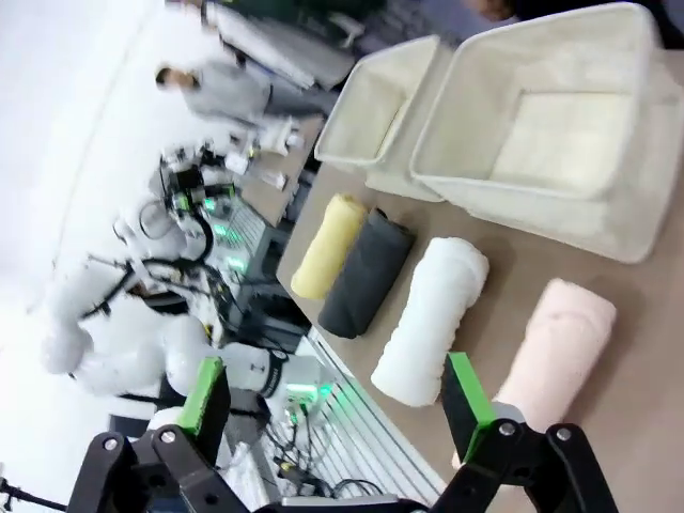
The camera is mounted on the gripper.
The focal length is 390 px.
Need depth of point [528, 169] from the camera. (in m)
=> 0.46 m
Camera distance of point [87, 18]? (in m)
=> 2.79 m
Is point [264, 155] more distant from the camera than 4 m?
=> No
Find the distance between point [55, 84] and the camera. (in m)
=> 2.91 m
